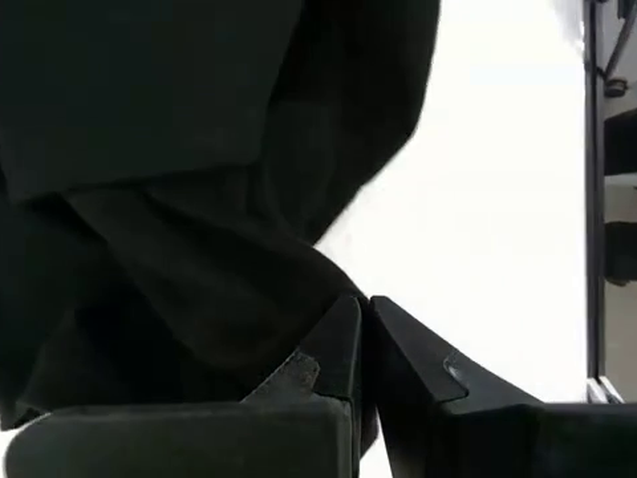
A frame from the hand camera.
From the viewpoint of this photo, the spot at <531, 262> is 11.4in away.
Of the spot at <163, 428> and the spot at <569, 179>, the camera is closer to the spot at <163, 428>.
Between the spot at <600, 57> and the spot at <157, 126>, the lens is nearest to the spot at <157, 126>.
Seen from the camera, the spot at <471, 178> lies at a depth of 10.8in.
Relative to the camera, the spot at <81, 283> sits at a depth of 6.3in.
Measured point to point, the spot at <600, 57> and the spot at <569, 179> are 3.8in apart.
